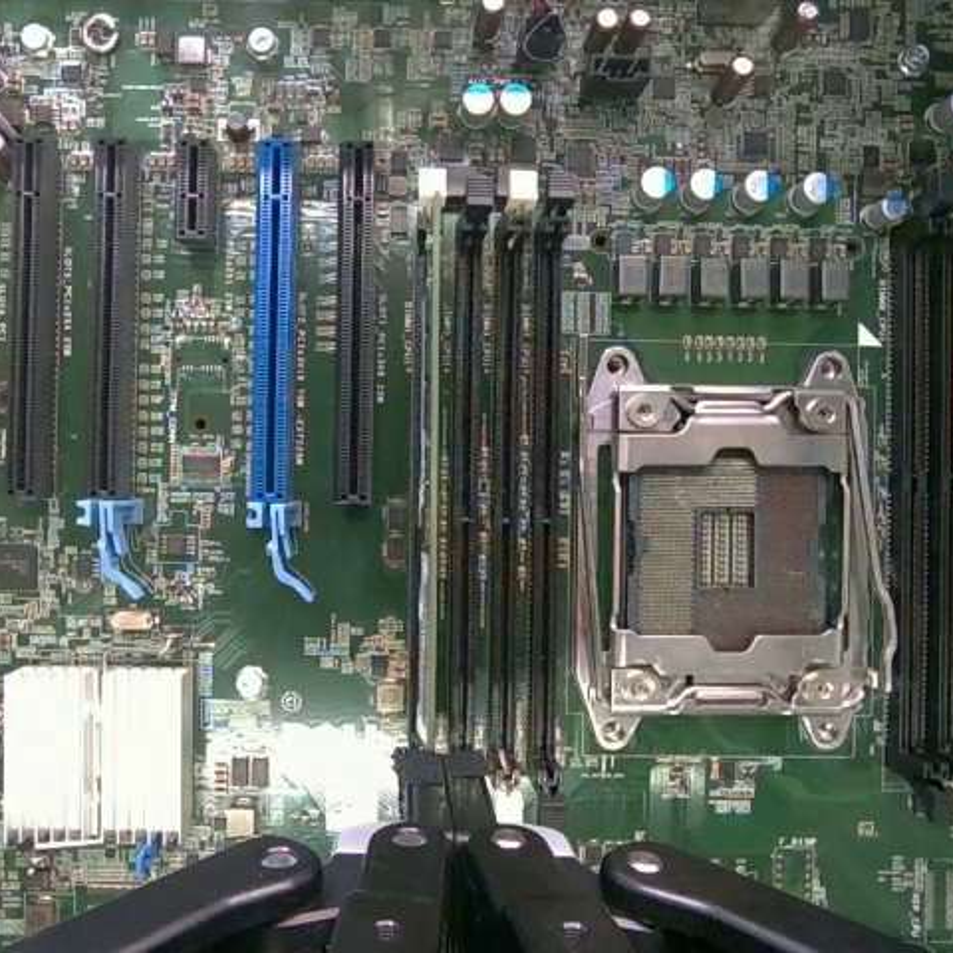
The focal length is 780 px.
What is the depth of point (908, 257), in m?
0.20
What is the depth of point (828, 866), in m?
0.20
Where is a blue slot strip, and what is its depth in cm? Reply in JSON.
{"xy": [271, 505], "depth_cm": 19.2}
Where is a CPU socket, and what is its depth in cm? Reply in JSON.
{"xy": [733, 584], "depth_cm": 20.1}
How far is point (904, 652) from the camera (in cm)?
20.0
